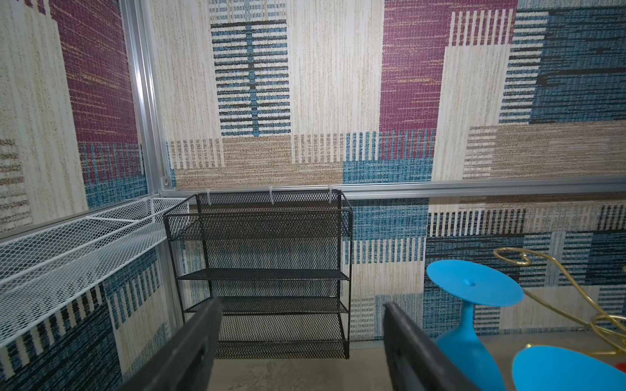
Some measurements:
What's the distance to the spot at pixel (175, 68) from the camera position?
Along the camera's viewing axis, the spot at pixel (175, 68) is 0.475 m out.
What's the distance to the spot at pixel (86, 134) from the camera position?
Along the camera's viewing axis, the spot at pixel (86, 134) is 0.355 m out.
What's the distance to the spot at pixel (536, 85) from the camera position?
Along the camera's viewing axis, the spot at pixel (536, 85) is 0.489 m out.
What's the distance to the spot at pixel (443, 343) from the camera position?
Along the camera's viewing axis, the spot at pixel (443, 343) is 0.233 m out.
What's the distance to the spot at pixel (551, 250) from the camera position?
Along the camera's viewing axis, the spot at pixel (551, 250) is 0.572 m out.
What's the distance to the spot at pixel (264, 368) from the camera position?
Along the camera's viewing axis, the spot at pixel (264, 368) is 0.510 m out.
